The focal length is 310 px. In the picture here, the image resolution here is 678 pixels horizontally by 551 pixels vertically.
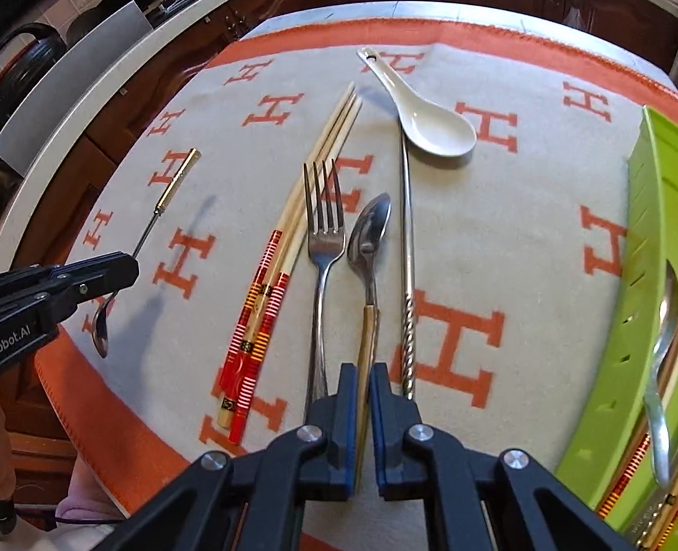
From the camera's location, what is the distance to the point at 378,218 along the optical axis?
0.155 m

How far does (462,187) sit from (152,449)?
242 mm

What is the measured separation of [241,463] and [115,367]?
17.5cm

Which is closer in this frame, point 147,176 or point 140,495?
point 140,495

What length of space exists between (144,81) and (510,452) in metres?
0.622

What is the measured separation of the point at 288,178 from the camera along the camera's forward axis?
194 mm

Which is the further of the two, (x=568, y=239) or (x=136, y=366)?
(x=136, y=366)

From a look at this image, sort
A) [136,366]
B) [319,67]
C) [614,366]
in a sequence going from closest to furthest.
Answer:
1. [614,366]
2. [136,366]
3. [319,67]

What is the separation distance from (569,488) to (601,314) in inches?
3.38

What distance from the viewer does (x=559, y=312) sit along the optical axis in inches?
4.66

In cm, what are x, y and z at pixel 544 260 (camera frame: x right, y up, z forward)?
(10.2, 0.9, 13.0)

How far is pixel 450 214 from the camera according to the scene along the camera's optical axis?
0.505ft

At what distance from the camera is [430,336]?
0.132 m

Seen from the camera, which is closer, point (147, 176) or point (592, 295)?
point (592, 295)

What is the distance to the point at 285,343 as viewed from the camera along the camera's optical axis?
149 millimetres

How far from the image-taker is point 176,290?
0.604 feet

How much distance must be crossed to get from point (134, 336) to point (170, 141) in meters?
0.212

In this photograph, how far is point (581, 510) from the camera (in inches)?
1.43

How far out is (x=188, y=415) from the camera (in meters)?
0.147

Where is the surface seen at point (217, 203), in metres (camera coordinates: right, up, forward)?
(-0.087, 0.052, 0.205)

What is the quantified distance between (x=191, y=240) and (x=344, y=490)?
0.186 meters

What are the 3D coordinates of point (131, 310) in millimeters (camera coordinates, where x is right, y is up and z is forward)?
(-155, -24, 191)

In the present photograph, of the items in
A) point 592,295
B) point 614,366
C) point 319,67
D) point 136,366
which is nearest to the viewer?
point 614,366
